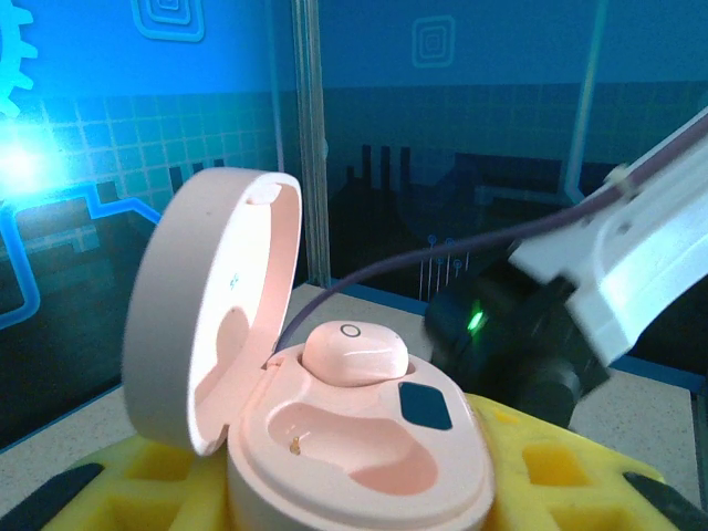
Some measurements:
<question>From point (x=274, y=210), how far is the pale pink charging case at (x=364, y=443) in inches?</question>
<answer>~1.8 inches.</answer>
<question>Along the viewing direction, how far away is the pale pink charging case at (x=364, y=443) in inches?</question>
<answer>~2.5 inches.</answer>
<question>Please tell me the depth of point (x=475, y=366) as seen from the camera. [inches]</question>
<answer>~7.6 inches.</answer>
<question>Give the 3D distance separating point (x=459, y=117) and point (x=475, y=366). [inches]</question>
<answer>~24.5 inches.</answer>
<question>distance from camera to point (x=551, y=374) in inches?</question>
<answer>~7.0 inches.</answer>
<question>Find the distance between point (x=350, y=417) and the camera. [inches]</question>
<answer>~2.6 inches.</answer>
<question>distance camera point (x=120, y=246)
[inches]</question>
<answer>~24.7 inches.</answer>
